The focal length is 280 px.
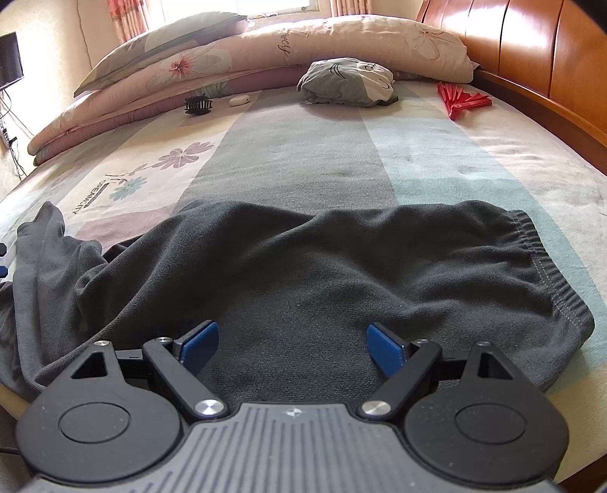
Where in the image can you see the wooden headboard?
(531,46)

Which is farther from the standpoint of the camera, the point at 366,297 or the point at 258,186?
the point at 258,186

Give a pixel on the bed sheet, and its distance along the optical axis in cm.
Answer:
(288, 152), 36.2 cm

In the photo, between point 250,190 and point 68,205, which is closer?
point 250,190

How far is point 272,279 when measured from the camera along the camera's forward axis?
0.19m

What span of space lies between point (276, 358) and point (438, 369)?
0.10m

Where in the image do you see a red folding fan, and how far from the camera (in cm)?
(463, 101), 46.7 cm

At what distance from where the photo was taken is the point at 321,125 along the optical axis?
0.43 metres

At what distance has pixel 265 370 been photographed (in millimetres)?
151

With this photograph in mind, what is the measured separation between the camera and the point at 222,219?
200 millimetres

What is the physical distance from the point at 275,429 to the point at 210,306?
143 millimetres

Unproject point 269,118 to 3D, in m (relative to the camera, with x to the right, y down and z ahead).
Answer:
(-0.047, -0.270, 0.490)

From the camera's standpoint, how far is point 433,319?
6.02 inches

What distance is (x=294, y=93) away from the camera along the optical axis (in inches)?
25.46

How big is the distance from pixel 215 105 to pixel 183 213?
2.128 ft

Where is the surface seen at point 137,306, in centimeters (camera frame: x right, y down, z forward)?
(-9.8, 2.9, 15.7)

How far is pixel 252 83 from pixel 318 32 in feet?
0.86

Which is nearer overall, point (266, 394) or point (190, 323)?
point (266, 394)

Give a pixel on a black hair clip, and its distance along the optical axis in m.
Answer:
(197, 105), 0.639 m

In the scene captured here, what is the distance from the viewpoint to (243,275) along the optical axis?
199mm

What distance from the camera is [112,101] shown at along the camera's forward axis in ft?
2.47
